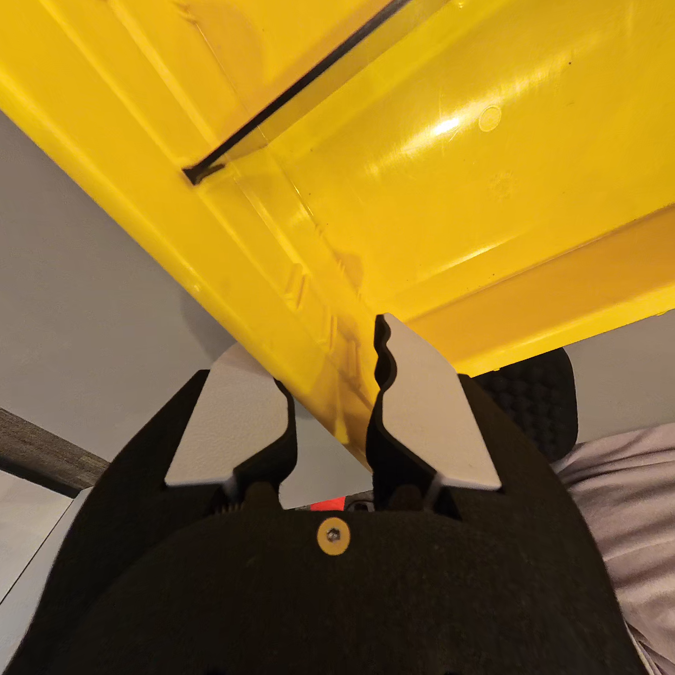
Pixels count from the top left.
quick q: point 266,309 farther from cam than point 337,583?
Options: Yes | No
Yes
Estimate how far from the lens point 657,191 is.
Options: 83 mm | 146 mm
146 mm
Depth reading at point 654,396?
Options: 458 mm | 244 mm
244 mm
